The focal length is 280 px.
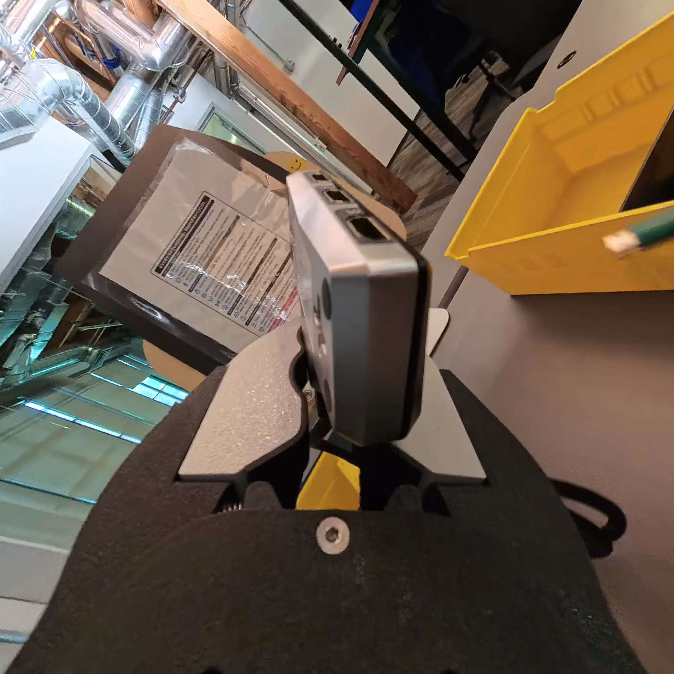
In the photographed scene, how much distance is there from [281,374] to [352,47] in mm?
2744

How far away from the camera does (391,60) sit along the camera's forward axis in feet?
6.393

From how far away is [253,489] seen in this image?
0.059 m

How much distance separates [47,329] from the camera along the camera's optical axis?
345.8cm

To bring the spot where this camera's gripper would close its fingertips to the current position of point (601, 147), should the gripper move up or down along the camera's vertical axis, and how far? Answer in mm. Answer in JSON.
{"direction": "up", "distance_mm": 209}

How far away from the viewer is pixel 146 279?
35.8cm

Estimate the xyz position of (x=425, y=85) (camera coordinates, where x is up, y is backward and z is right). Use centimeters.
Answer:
(203.1, -228.6, 71.4)

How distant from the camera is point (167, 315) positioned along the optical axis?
359 mm

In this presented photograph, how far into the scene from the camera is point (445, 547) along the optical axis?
4.8cm

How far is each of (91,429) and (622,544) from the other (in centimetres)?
595.6

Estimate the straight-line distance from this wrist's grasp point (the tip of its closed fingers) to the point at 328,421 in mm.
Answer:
56

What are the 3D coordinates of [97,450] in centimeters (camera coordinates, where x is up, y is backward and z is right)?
(-162.4, -404.5, -343.2)

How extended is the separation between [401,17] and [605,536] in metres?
3.322

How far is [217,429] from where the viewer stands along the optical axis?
0.072 m

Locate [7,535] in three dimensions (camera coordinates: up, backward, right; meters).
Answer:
(-1.593, -2.265, -2.639)

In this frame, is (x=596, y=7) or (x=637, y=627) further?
(x=596, y=7)

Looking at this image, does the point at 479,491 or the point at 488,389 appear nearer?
the point at 479,491

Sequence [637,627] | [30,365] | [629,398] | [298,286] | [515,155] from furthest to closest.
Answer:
1. [30,365]
2. [515,155]
3. [629,398]
4. [637,627]
5. [298,286]

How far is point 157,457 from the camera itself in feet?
0.215

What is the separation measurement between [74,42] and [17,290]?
2.336 m

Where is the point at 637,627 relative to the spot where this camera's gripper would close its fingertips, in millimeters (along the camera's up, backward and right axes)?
(-170, -13, 168)

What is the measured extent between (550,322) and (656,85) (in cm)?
23.4

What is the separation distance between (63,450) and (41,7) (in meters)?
4.421

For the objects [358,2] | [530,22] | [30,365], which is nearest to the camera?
[530,22]

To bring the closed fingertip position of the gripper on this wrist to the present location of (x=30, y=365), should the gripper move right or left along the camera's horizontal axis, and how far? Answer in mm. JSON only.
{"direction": "left", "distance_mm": 3816}

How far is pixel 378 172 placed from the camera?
2.802 metres

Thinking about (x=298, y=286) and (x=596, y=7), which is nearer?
(x=298, y=286)
